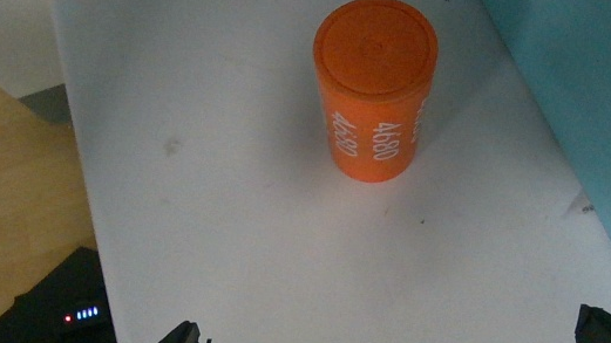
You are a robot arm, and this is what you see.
Input: Give the two-axis move, ignoring depth, that centers the gripper on the orange cylinder at (x=375, y=45). Round it.
Output: 1 cm right, then 4 cm up
Input: Would the gripper still be short of the orange cylinder at (x=375, y=45) after advancing 4.8 cm in the direction it points? Yes or no?
Output: yes
